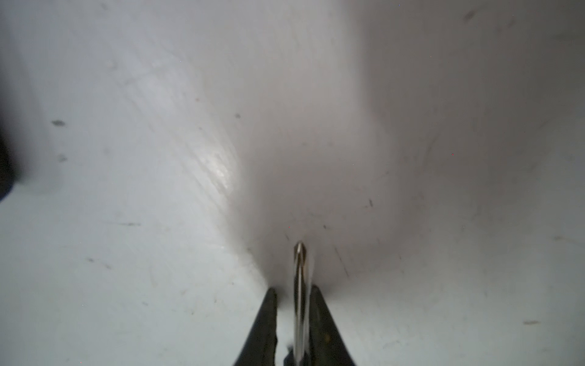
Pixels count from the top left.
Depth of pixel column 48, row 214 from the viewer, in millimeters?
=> 76 millimeters
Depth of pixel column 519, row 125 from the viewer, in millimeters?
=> 65 millimeters
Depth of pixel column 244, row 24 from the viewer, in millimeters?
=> 54 millimeters
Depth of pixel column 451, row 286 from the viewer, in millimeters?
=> 92 millimeters
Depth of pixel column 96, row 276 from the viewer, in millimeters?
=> 89 millimeters
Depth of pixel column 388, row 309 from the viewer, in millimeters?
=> 99 millimeters
